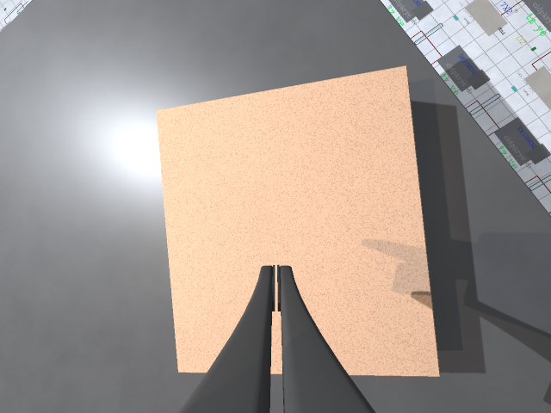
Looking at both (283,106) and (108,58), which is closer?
(283,106)

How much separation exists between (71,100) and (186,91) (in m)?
0.141

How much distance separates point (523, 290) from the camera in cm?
21.5

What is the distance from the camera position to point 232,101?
20.2 centimetres

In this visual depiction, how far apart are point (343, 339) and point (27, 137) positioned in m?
0.400

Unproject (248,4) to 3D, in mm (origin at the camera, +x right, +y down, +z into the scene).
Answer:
(-27, -200, 258)

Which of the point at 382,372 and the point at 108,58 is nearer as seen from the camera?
the point at 382,372

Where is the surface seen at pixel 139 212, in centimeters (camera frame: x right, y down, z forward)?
(-14.5, 0.6, 27.8)

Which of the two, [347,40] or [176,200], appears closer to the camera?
[176,200]

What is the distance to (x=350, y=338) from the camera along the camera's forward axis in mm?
186

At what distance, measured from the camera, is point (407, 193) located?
17.9 cm

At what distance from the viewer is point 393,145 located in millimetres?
181

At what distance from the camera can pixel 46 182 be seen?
299 millimetres

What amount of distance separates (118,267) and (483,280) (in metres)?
0.352

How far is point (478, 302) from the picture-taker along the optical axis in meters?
0.221

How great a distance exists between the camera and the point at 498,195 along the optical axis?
0.218 metres

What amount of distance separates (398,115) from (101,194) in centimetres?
30.1
